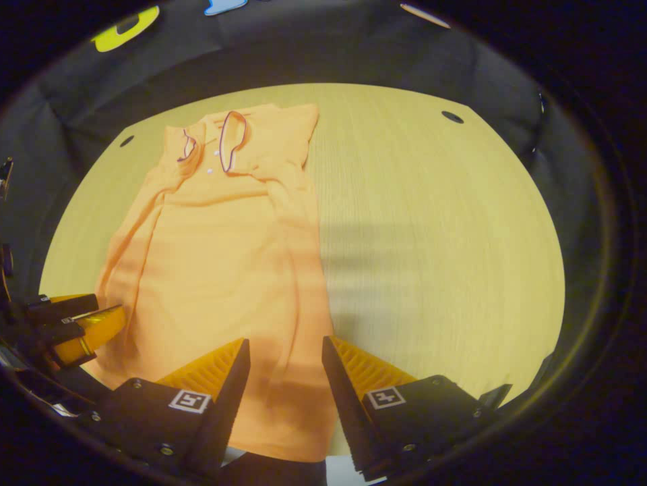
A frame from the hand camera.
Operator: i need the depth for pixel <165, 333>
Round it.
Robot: 0.15 m
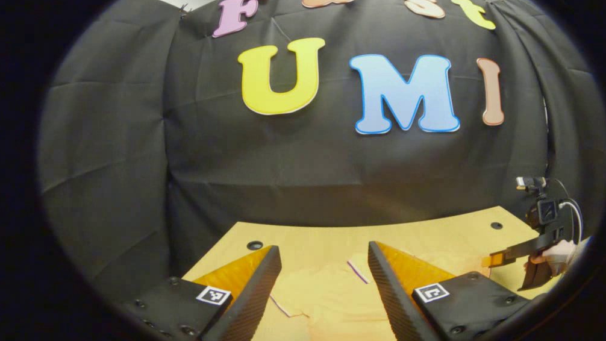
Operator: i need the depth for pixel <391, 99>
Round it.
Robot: 0.61 m
